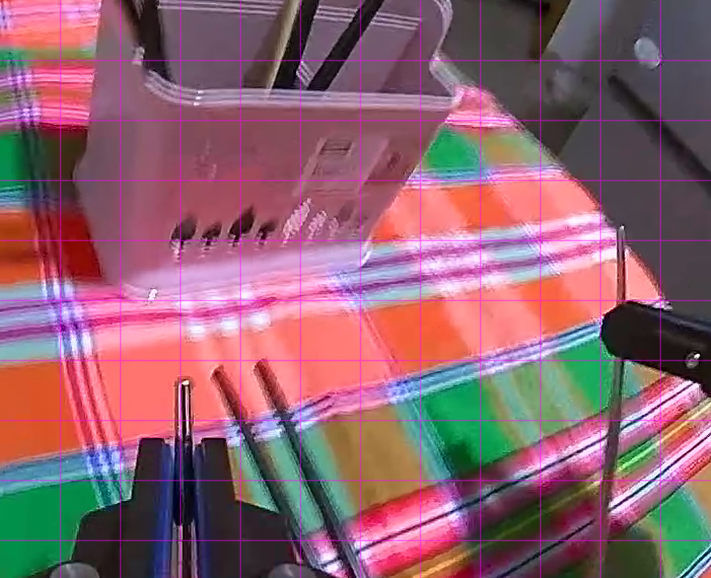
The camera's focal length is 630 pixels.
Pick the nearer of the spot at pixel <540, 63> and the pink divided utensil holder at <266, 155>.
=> The pink divided utensil holder at <266, 155>.
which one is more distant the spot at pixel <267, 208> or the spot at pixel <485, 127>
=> The spot at pixel <485, 127>.
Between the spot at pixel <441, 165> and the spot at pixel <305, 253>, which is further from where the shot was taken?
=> The spot at pixel <441, 165>.
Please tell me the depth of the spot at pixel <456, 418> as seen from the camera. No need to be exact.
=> 12 inches.
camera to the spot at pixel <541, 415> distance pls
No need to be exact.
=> 13 inches.
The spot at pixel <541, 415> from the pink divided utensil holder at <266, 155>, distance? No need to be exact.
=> 8 inches.
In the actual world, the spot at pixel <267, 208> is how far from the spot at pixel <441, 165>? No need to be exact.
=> 8 inches.
